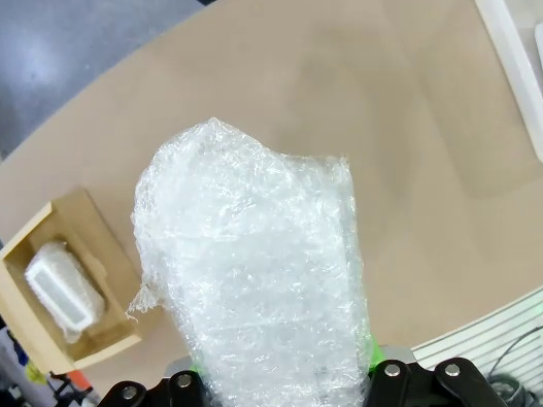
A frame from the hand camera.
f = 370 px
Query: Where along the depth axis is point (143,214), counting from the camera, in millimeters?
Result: Maybe 102 millimeters.
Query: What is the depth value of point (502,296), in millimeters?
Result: I'd estimate 502 millimeters.
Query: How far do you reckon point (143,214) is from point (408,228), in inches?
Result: Somewhere around 18.1 inches.
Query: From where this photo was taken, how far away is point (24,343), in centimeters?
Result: Estimated at 61.9 centimeters.
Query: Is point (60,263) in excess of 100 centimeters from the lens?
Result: No.
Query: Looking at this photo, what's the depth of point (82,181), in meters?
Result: It's roughly 0.555 meters from the lens.
